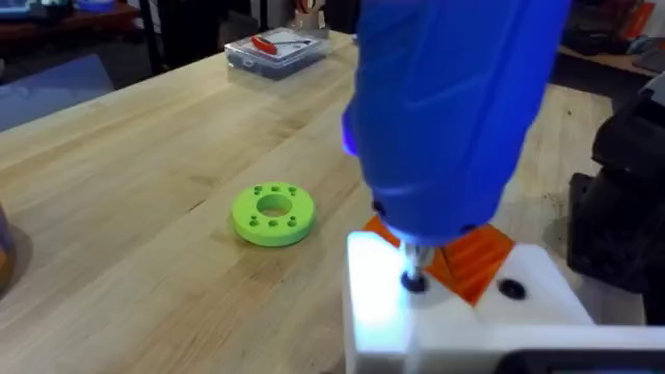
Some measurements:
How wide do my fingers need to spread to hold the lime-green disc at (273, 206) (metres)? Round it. 0.08 metres or so.
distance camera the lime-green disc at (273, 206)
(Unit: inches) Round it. Somewhere near 17 inches.
